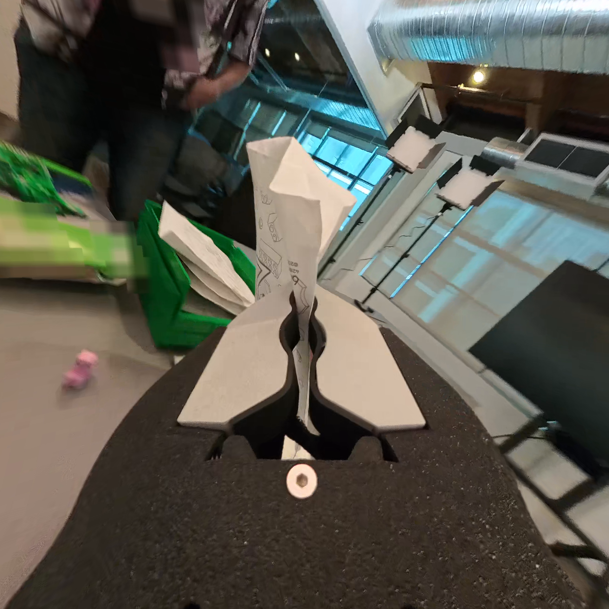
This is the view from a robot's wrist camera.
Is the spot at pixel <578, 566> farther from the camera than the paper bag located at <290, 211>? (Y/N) Y
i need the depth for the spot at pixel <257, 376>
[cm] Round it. It's 8 centimetres away.
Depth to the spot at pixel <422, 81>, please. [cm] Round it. It's roughly 307 centimetres from the lens.
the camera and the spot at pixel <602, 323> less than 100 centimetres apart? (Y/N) N
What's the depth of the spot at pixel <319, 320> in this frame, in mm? That's 99 millimetres.
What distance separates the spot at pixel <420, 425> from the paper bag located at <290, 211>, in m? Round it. Close to 0.08 metres.
